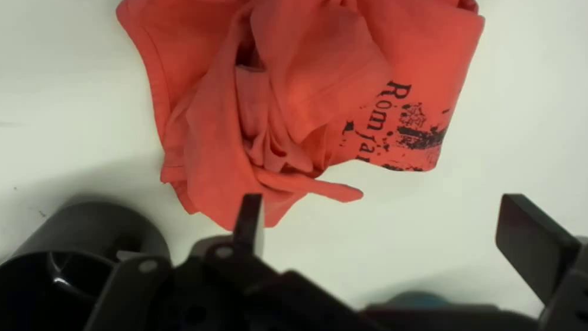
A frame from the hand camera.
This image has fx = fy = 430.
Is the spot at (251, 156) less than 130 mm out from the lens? No
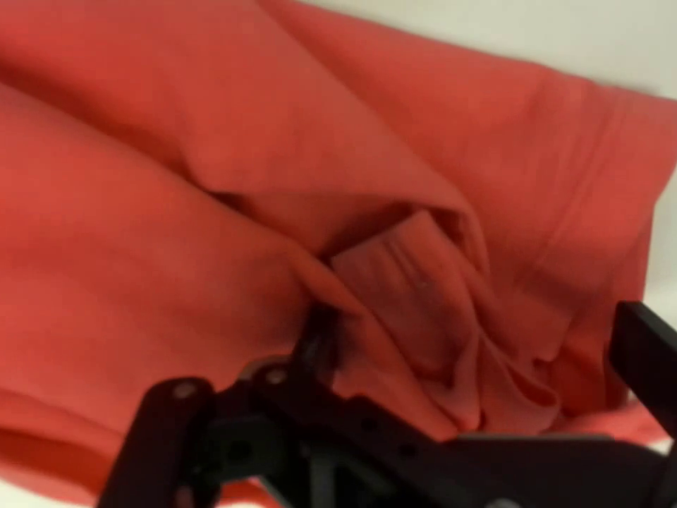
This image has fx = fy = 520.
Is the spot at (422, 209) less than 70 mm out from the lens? No
